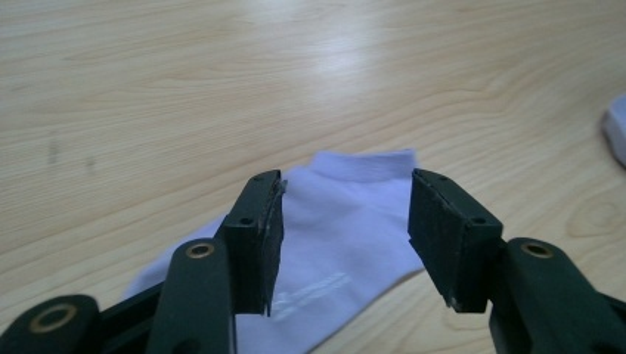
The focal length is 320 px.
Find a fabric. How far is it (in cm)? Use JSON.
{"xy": [349, 255], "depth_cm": 16.7}
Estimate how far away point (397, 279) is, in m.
0.165
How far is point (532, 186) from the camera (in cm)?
20.6
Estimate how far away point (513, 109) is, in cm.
24.8
